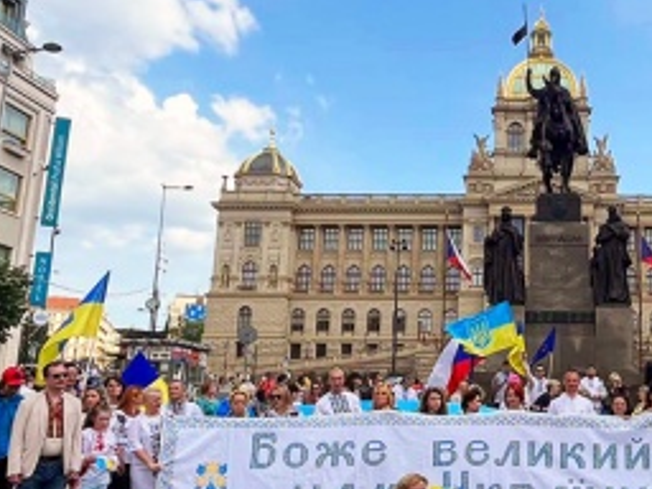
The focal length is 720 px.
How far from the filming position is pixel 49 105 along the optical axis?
43.9m

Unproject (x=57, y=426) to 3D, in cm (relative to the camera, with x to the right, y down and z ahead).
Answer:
(-251, 184, 798)

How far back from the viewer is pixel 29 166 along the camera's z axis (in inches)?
1657

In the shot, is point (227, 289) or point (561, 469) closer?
point (561, 469)

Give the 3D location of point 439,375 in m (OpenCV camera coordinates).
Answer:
(1.74, 1.98, 10.66)

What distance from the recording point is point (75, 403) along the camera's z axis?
814cm

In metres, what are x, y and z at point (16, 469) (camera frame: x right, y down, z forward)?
(-2.75, 2.16, 7.66)

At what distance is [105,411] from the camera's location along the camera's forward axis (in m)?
8.78

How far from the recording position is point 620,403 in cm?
777

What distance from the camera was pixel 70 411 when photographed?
8.08 meters

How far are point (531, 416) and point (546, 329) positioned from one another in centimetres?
708

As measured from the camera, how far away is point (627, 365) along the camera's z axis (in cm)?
1314

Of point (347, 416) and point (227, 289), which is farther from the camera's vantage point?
point (227, 289)

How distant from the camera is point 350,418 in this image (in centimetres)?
801

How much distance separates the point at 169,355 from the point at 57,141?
1475 cm

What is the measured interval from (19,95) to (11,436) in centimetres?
3733

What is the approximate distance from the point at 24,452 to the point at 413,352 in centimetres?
6166

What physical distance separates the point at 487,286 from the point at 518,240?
4.20 feet

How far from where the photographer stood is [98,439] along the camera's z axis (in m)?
8.53

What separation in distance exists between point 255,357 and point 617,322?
68.4 metres
